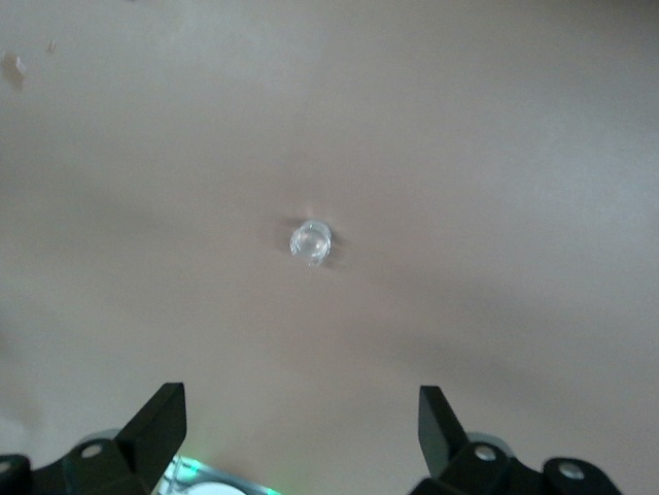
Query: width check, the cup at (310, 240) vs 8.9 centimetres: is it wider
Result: Nope
